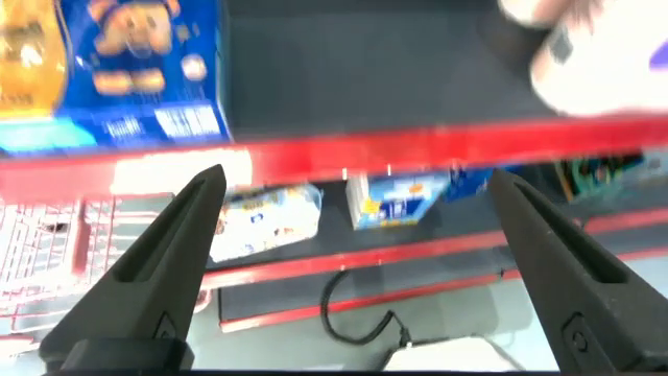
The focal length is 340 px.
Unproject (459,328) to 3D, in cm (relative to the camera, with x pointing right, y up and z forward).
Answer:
(40.0, -42.6, 109.9)

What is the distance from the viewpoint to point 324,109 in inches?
12.09

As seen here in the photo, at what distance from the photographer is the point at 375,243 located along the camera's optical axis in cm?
69.6

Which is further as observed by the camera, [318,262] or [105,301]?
[318,262]

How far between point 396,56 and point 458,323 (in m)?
0.996

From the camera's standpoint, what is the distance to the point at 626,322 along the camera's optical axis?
6.8 cm

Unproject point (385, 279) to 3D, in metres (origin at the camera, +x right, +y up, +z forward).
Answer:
(0.159, -0.260, 1.058)

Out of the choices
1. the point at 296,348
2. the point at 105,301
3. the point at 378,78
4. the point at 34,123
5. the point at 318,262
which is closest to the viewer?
the point at 105,301

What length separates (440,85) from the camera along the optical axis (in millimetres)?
329

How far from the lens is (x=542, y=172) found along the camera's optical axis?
801 mm

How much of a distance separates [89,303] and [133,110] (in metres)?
0.199

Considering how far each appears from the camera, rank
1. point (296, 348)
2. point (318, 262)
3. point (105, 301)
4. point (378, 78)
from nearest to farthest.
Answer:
point (105, 301) → point (378, 78) → point (318, 262) → point (296, 348)

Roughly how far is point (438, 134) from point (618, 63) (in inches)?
5.88

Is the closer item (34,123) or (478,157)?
(34,123)

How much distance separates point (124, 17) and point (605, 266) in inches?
12.95

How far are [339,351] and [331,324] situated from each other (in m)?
0.081

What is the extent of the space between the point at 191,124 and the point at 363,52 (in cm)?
18.2

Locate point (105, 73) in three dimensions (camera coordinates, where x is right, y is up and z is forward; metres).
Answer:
(-0.159, 0.084, 0.242)

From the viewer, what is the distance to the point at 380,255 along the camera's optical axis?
69.6 centimetres

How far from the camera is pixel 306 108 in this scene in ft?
1.002

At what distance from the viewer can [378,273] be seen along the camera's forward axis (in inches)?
41.89

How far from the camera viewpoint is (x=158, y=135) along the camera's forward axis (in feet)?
0.847

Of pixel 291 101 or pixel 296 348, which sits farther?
pixel 296 348
